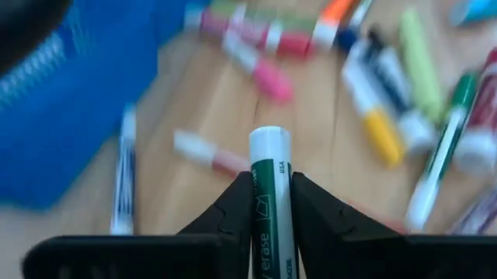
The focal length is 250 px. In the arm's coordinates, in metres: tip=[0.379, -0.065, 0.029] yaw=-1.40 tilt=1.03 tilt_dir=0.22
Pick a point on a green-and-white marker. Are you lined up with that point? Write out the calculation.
Green-and-white marker: pixel (270, 178)
Spot straight below the gripper: (273, 185)
Gap right in the picture ≈ -0.002 m
Gap up in the picture ≈ -0.006 m (as if seen from straight overhead; perspective puts the point's pixel above the landing spot)
Picture right, in the arm's axes = (cos(yaw), sin(yaw)) = (cos(-1.40), sin(-1.40)) = (0.170, -0.985)
Picture up, in the arm's axes = (-sin(yaw), cos(yaw)) = (0.985, 0.170)
Move = gap right × picture right + gap up × picture up = -0.002 × (0.170, -0.985) + (-0.006) × (0.985, 0.170) = (-0.006, 0.001) m
New position = tip + move = (0.379, -0.065) + (-0.006, 0.001) = (0.373, -0.064) m
Length of the move = √((-0.006)² + 0.001²) = 0.006 m
Lined up (within 0.02 m)? 0.006 < 0.02, so yes
